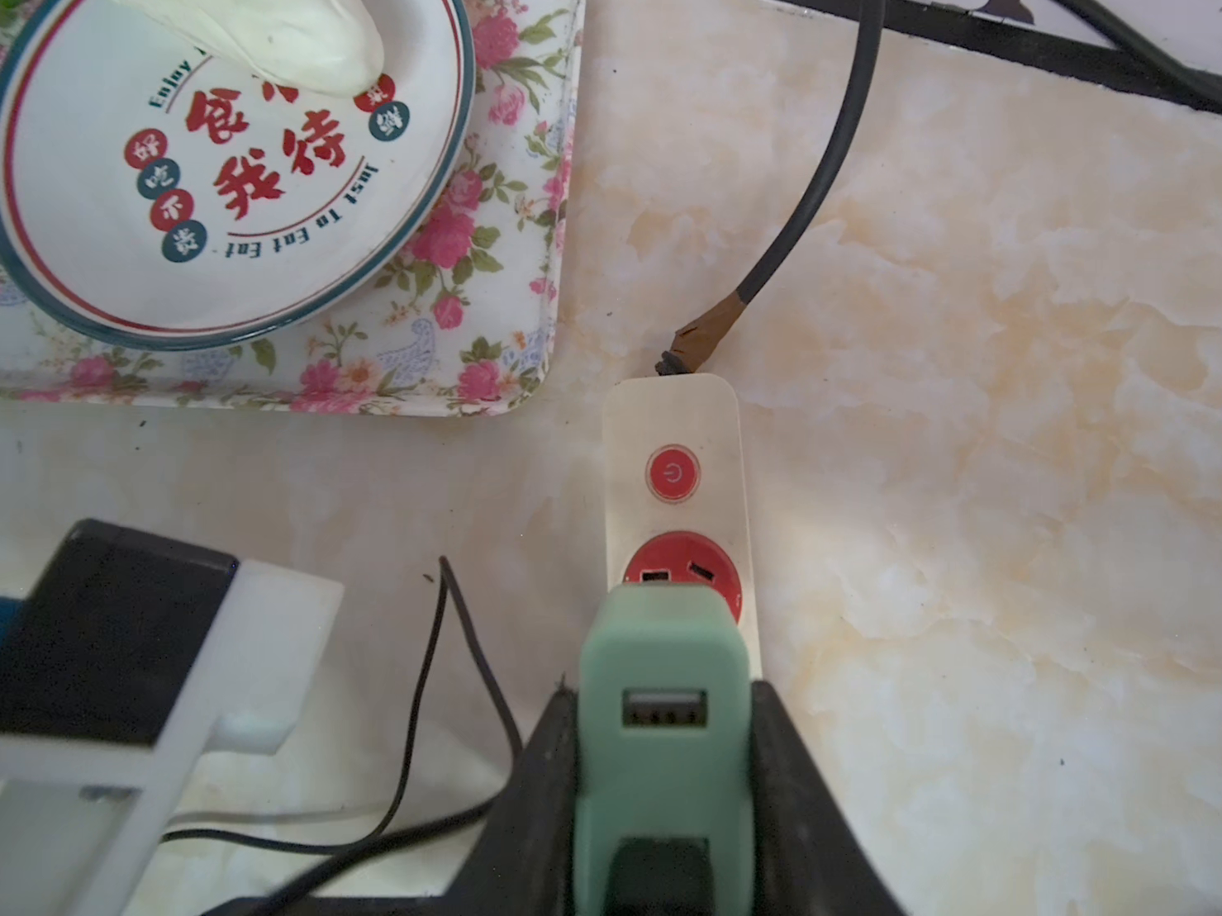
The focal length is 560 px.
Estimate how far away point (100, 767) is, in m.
0.09
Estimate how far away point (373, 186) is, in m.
0.23
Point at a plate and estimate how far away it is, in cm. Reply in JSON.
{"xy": [192, 197], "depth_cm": 23.4}
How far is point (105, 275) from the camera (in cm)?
21.8
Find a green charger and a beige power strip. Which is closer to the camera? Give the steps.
Green charger: at (666, 844), depth ≈ 7.8 cm
Beige power strip: at (672, 420), depth ≈ 18.5 cm
Depths: 7.8 < 18.5
Answer: green charger
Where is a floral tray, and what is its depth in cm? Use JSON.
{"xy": [435, 342], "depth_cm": 22.2}
